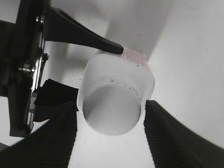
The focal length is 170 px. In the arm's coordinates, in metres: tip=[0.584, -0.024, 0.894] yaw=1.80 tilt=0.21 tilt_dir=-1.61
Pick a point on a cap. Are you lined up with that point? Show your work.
Cap: at (111, 109)
Going straight down, the gripper lands at: (111, 113)
Gap right in the picture ≈ 0.002 m
Gap up in the picture ≈ 0.009 m
Picture right, in the arm's axes = (cos(yaw), sin(yaw)) = (cos(1.80), sin(1.80)) = (-0.227, 0.974)
Picture up, in the arm's axes = (-sin(yaw), cos(yaw)) = (-0.974, -0.227)
Move = gap right · picture right + gap up · picture up = 0.002 · (-0.227, 0.974) + 0.009 · (-0.974, -0.227) = (-0.009, 0.000) m
Target = tip + move = (0.584, -0.024) + (-0.009, 0.000) = (0.575, -0.024) m
Distance to move = √((-0.009)² + 0.000²) = 0.009 m
Lined up (within 0.02 m)? 0.009 < 0.02, so yes
